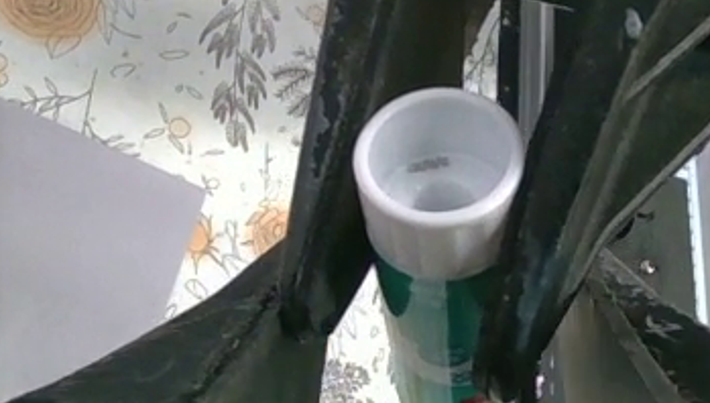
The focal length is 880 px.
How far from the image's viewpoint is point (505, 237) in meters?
0.10

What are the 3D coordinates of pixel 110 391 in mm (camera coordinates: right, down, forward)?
(-21, 17, 82)

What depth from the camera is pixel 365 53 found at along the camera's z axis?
0.10 metres

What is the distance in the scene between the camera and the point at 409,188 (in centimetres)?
10.2

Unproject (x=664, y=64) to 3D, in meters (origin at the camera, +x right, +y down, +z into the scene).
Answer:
(0.040, -0.018, 0.108)

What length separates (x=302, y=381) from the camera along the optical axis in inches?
3.32

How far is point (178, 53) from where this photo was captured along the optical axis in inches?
15.69

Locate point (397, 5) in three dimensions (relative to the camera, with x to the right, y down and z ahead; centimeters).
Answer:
(0.5, -2.4, 10.5)

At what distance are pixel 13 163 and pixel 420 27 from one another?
271mm

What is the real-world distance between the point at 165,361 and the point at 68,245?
0.28 m

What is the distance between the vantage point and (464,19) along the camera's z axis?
135 mm

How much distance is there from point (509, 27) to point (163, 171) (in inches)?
9.20

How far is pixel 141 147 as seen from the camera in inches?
14.85

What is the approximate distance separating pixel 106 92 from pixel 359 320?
29.7cm

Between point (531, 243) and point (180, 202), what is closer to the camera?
point (531, 243)

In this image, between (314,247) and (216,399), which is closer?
(216,399)

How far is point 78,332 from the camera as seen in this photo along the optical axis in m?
0.34

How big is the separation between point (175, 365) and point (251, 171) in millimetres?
315

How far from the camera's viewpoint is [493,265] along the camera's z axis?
10.1 centimetres

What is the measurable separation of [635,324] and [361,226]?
0.120 ft

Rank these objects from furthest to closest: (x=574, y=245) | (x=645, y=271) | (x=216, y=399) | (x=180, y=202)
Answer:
(x=645, y=271), (x=180, y=202), (x=574, y=245), (x=216, y=399)

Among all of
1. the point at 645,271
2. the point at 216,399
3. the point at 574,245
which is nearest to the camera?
the point at 216,399
